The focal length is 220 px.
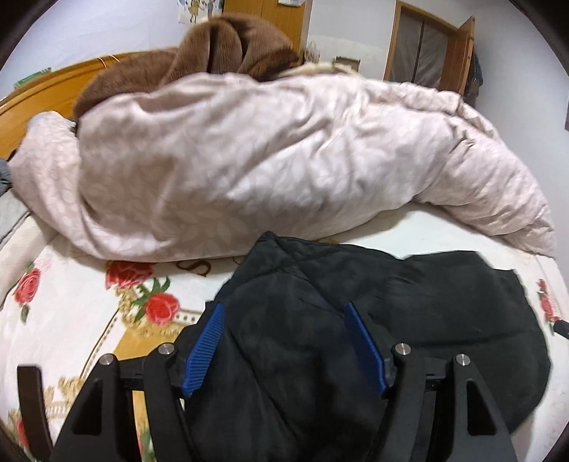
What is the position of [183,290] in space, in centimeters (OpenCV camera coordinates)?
(-13.3, 7.7, 26.3)

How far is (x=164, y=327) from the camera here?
0.721ft

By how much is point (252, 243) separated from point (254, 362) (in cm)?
16.7

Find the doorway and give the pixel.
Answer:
(424, 48)

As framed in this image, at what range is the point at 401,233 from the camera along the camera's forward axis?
1.312 feet

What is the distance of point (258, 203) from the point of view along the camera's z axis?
0.25 meters

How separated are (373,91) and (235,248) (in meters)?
0.46

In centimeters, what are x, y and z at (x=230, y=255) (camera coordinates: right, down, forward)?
(-7.3, 3.3, 29.1)

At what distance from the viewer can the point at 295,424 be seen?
0.337 feet

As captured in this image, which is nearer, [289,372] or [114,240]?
[289,372]

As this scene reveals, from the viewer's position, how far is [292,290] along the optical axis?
17.3cm

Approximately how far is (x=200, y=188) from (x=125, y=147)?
11.1 centimetres

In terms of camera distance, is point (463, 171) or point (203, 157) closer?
point (203, 157)

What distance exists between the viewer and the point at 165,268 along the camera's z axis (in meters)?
0.28

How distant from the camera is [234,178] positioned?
226 millimetres

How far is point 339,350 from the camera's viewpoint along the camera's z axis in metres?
0.13

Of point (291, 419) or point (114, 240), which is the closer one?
point (291, 419)

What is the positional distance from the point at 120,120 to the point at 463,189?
2.165 feet
